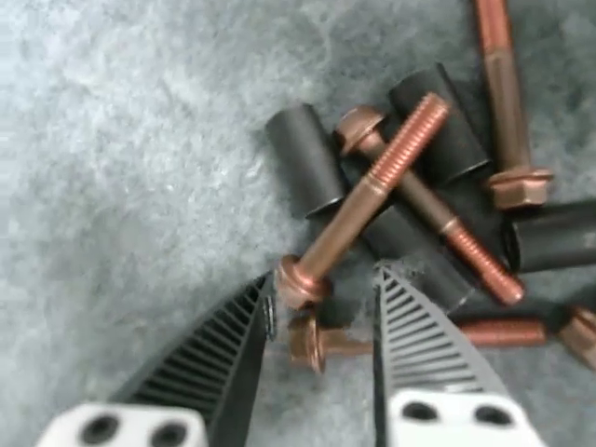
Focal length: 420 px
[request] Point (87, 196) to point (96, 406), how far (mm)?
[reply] 105 mm
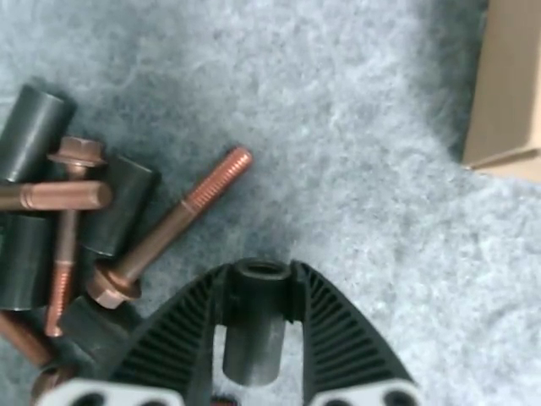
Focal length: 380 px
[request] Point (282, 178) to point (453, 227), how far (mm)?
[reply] 62 mm
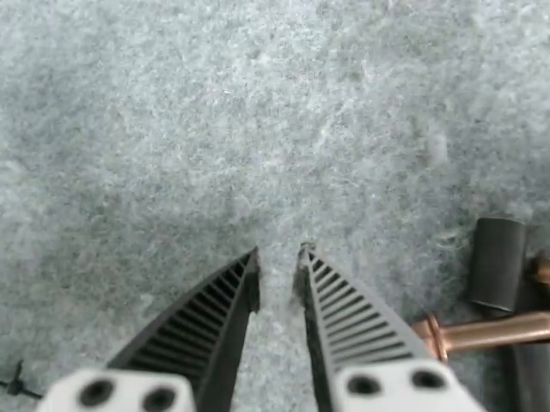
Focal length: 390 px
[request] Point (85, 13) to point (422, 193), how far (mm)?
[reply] 178 mm
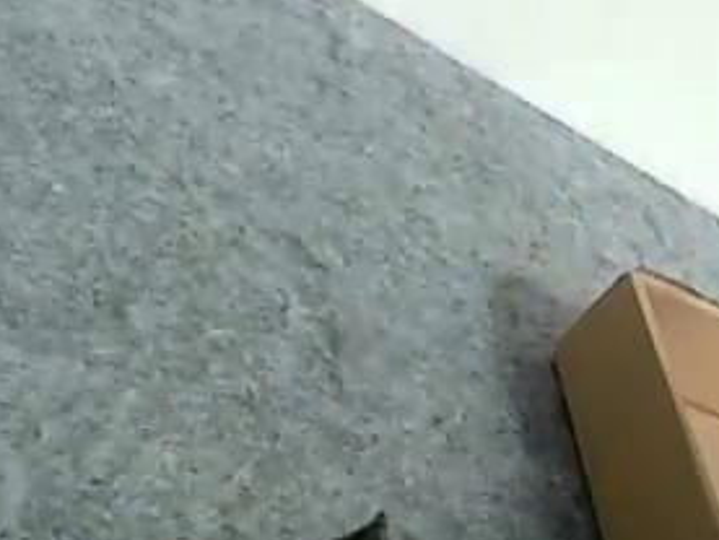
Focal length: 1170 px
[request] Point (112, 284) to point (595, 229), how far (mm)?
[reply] 229 mm
